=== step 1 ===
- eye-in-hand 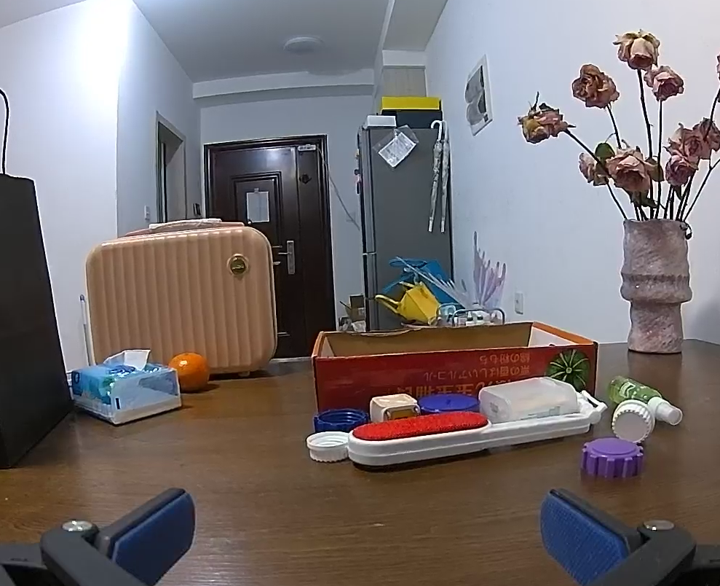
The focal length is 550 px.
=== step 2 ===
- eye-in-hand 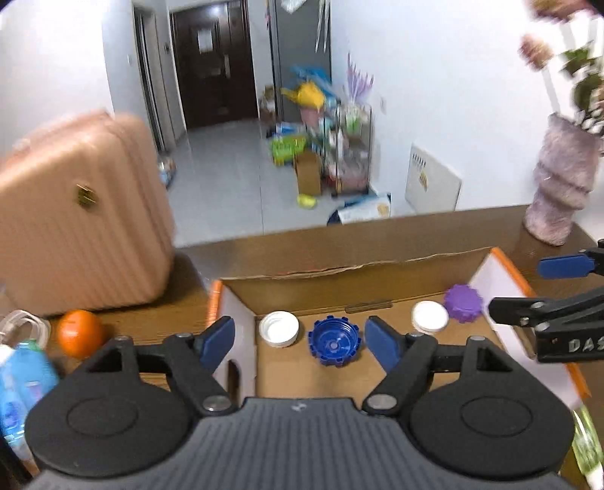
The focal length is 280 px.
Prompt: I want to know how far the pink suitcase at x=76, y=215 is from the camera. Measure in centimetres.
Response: 23.4 centimeters.

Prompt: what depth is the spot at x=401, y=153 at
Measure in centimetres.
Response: 144.9 centimeters.

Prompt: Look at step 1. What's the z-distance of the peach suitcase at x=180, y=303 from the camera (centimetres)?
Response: 82.6 centimeters.

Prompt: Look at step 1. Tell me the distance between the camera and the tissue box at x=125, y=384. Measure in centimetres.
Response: 60.9 centimeters.

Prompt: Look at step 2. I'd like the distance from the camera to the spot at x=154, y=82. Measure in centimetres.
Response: 275.5 centimeters.

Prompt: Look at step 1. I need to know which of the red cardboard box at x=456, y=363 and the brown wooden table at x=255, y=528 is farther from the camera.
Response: The red cardboard box.

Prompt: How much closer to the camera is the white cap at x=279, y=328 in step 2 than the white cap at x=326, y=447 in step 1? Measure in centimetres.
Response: 16.7 centimeters.

